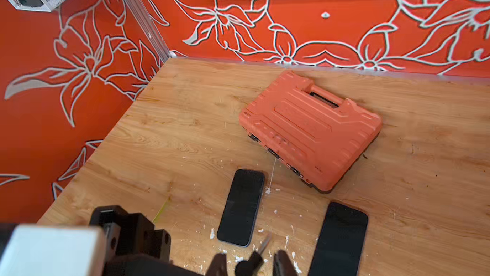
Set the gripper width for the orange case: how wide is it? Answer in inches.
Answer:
The orange case: about 10.2 inches.
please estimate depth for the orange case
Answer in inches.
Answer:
About 19.5 inches.
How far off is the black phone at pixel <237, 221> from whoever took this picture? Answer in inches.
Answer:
Close to 19.1 inches.
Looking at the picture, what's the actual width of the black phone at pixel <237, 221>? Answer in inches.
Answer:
roughly 2.8 inches
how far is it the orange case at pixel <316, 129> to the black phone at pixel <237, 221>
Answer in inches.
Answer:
It comes to 9.4 inches.
